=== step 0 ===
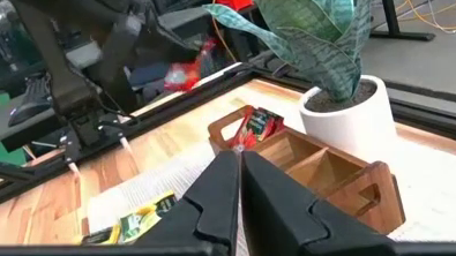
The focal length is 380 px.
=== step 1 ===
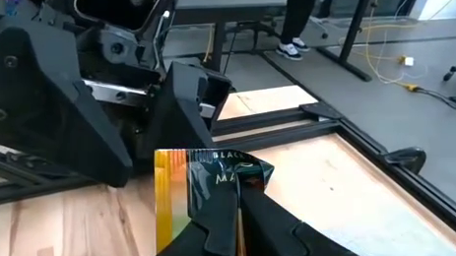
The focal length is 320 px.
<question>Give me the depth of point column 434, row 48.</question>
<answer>4.176 m</answer>
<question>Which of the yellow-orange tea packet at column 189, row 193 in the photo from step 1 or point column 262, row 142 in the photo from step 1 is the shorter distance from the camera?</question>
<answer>the yellow-orange tea packet at column 189, row 193 in the photo from step 1</answer>
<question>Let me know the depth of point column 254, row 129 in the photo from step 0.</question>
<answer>0.470 m</answer>
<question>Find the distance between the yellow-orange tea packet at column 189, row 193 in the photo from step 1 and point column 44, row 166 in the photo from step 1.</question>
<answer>0.368 m</answer>
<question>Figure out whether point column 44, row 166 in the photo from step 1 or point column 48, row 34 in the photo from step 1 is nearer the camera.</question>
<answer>point column 48, row 34 in the photo from step 1</answer>
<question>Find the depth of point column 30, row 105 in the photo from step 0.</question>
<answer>0.996 m</answer>
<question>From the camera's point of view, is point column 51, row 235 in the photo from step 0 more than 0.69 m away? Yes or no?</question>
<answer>no</answer>
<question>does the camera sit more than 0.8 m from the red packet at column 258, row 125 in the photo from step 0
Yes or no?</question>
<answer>no</answer>
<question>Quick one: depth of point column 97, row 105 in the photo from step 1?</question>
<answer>0.121 m</answer>
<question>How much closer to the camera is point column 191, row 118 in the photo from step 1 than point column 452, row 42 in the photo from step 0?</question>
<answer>2.671 m</answer>
